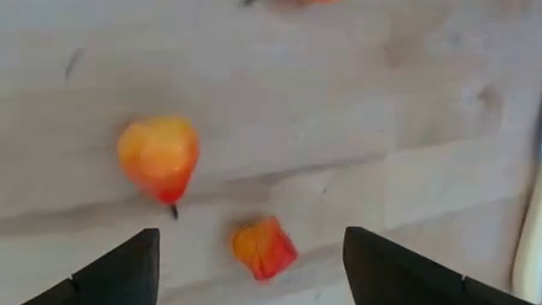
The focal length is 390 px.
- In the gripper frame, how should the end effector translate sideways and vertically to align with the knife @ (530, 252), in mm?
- right: 223 mm / down: 97 mm
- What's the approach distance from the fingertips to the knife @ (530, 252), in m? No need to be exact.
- 0.15 m
